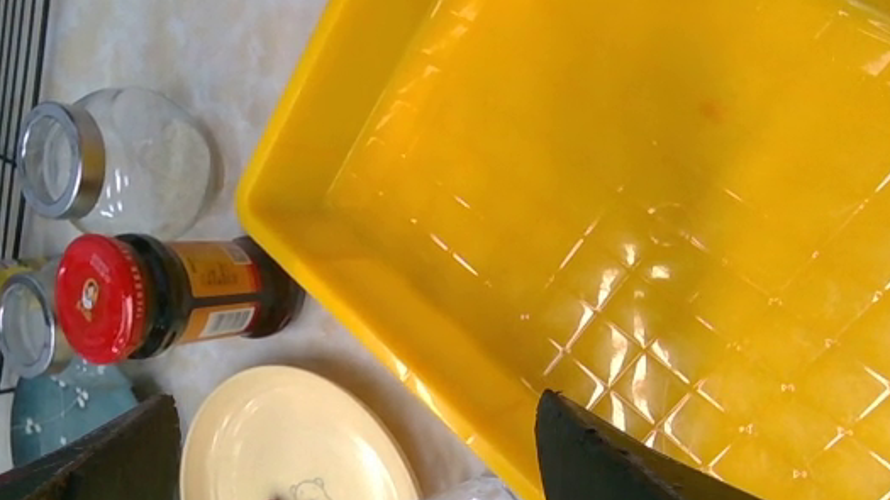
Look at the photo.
In the camera's view, shifting the gripper which way, left or right, would narrow the sideways gap to the red-lidded jar?
left
To lose sight of the cream plate at pixel 280,434 as quickly as possible by panning, which way should the camera go, right or left?
right
With col = 1 - int(2 * x / width), which index would the red-lidded jar get, column 0 or column 1?
column 1
